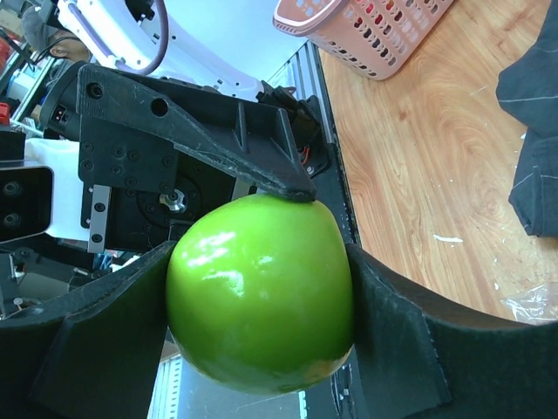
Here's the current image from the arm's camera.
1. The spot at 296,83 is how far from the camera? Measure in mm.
Maybe 785 mm.
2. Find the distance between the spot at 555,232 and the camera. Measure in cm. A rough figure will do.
Maybe 29 cm.
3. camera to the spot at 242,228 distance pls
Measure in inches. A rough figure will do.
It's about 4 in away.
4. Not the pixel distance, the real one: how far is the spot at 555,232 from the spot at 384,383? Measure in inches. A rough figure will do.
My estimate is 11 in.
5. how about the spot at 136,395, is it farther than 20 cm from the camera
no
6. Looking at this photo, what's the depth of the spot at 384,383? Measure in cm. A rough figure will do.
Maybe 10 cm.
